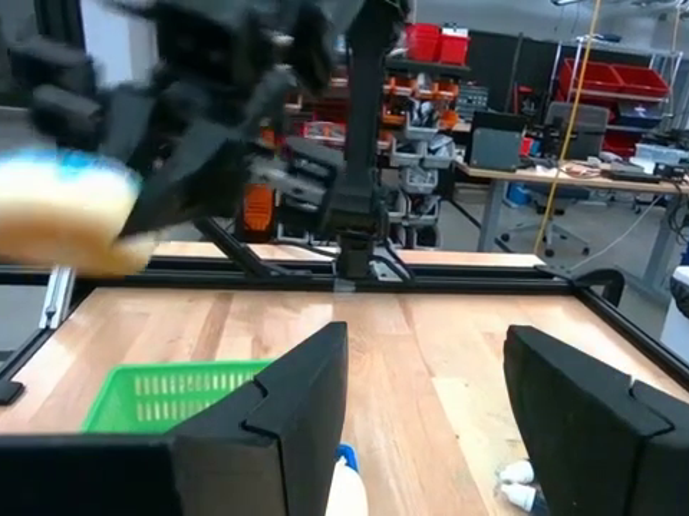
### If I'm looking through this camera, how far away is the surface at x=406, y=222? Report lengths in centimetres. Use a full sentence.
The surface at x=406, y=222 has a depth from the camera of 237.6 centimetres.

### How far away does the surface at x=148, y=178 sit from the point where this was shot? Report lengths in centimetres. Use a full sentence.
The distance between the lens and the surface at x=148, y=178 is 23.5 centimetres.

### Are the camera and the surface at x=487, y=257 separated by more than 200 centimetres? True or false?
False.

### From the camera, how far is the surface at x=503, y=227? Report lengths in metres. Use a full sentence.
The range from the camera to the surface at x=503, y=227 is 3.560 metres.

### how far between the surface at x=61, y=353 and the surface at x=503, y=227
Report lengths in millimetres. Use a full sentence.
The straight-line distance between the surface at x=61, y=353 and the surface at x=503, y=227 is 3436 millimetres.

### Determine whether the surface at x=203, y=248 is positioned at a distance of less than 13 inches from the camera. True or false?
False.

